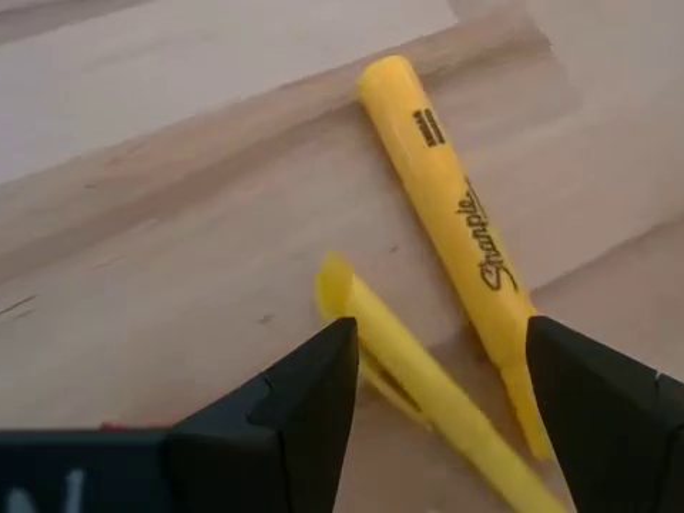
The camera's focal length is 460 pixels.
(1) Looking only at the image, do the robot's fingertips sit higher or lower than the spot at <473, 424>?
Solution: higher
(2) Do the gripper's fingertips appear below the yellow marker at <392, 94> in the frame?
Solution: yes
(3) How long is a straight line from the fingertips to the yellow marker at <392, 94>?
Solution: ~7.2 cm
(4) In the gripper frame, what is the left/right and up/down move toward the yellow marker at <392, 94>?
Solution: left 1.4 cm, then up 5.5 cm
